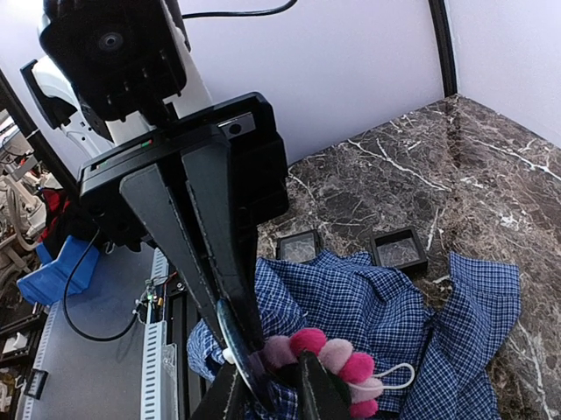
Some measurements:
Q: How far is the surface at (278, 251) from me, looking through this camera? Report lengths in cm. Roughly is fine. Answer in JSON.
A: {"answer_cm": 49}
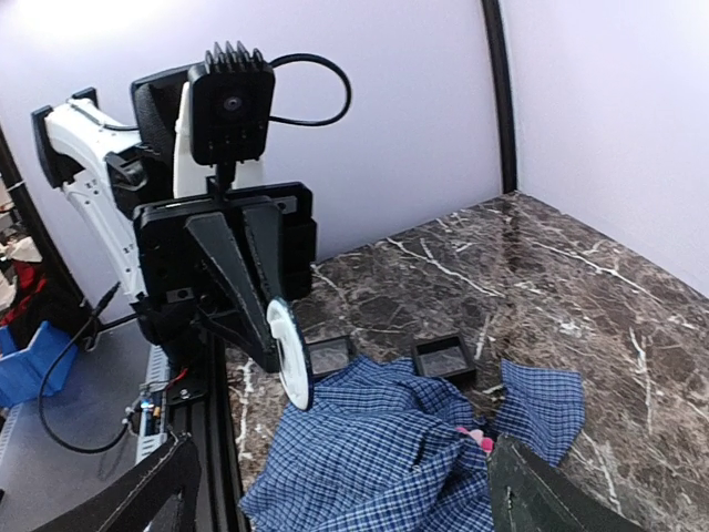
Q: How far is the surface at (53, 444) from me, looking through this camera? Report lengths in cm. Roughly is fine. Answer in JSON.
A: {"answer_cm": 44}
